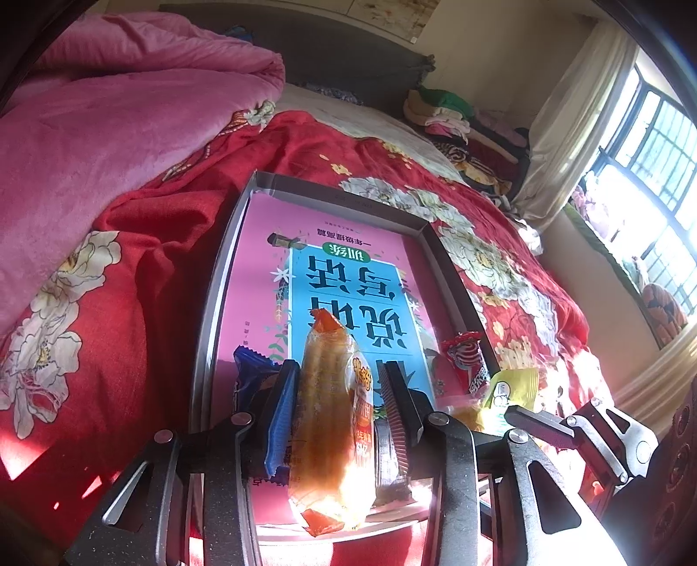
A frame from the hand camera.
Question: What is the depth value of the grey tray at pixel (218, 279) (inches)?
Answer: 6.4 inches.

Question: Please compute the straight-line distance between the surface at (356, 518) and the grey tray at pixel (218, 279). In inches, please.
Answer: 6.1 inches.

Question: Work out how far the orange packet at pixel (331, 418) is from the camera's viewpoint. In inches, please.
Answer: 3.6 inches.

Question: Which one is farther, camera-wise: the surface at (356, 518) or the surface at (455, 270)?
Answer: The surface at (455, 270).

